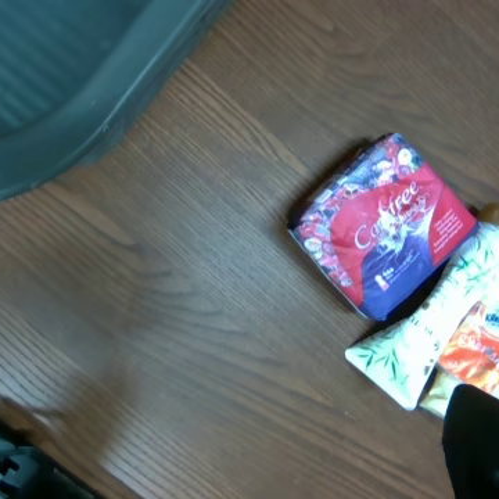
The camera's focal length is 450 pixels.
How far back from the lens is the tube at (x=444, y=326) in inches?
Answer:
16.0
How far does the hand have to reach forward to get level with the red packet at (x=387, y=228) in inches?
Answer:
11.1
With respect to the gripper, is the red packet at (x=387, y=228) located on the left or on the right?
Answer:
right
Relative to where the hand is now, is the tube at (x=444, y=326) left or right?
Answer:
right
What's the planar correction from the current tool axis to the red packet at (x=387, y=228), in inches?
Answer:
6.2 to the right / 3.1 down
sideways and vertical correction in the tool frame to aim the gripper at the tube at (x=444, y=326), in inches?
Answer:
8.6 to the right / 6.6 down
